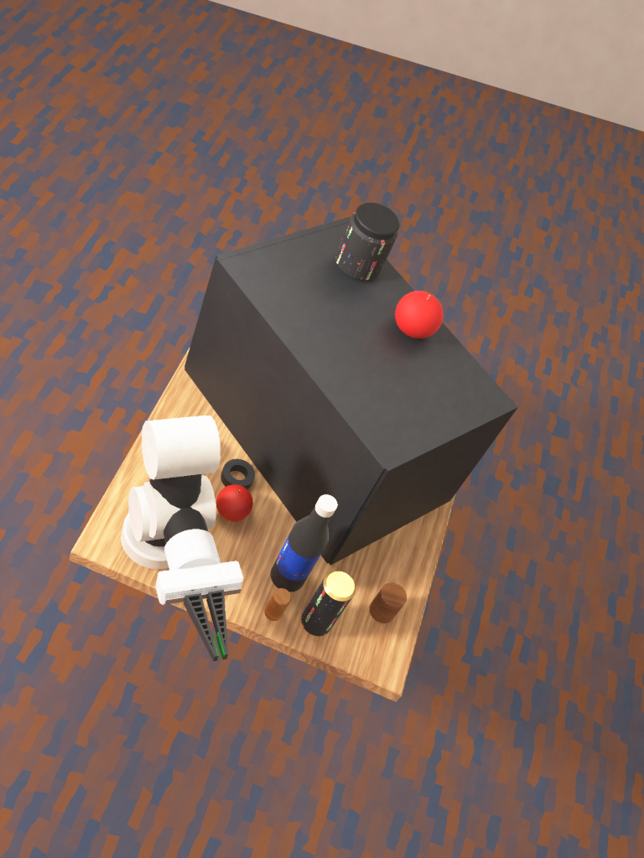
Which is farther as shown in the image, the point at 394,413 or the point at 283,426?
the point at 283,426

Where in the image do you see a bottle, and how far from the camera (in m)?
[303, 546], 1.526 m

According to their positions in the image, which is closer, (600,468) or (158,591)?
(158,591)

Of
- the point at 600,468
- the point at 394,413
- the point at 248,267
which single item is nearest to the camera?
the point at 394,413

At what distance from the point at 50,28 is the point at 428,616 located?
8.353ft

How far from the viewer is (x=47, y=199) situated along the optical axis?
121.07 inches

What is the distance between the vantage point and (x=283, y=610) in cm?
156.7

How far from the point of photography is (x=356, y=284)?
66.74 inches

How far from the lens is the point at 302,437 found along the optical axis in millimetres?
1615

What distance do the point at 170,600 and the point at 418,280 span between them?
217.6 centimetres

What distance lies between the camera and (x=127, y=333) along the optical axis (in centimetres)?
284.8

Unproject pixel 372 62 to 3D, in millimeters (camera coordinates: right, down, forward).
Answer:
(211, -1529, 4109)

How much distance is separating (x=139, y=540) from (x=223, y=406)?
0.354 meters

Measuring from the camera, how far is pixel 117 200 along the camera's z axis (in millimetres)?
3165

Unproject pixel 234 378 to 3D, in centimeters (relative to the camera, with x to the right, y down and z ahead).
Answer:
(-15.3, -8.9, 172.0)

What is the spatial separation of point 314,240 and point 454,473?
1.567 feet

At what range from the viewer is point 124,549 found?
5.201 feet

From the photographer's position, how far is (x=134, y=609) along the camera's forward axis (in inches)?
92.30
